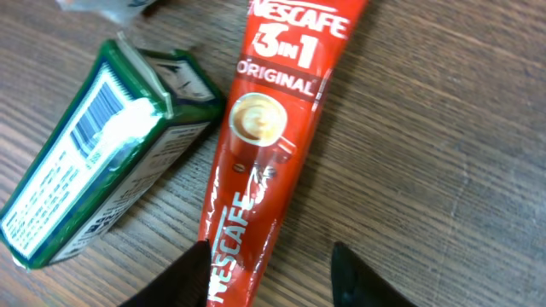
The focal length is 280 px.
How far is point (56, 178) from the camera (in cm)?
8.5
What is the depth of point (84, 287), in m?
0.148
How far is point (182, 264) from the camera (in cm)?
7.3
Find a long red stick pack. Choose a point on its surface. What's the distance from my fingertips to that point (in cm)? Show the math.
Where the fingertips would meet: at (269, 254), depth ≈ 9.5 cm
Long red stick pack: at (299, 30), depth ≈ 7.5 cm
Forward = object depth - fingertip depth = 7.5 - 9.5 = -2.0 cm
Right of the fingertips ≈ 0.8 cm
Down from the fingertips ≈ -6.8 cm
Distance = √(forward² + right² + down²) = √((-2.0)² + 0.8² + (-6.8)²) = 7.1 cm
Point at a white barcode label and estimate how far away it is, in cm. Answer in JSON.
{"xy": [82, 152], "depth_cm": 8.0}
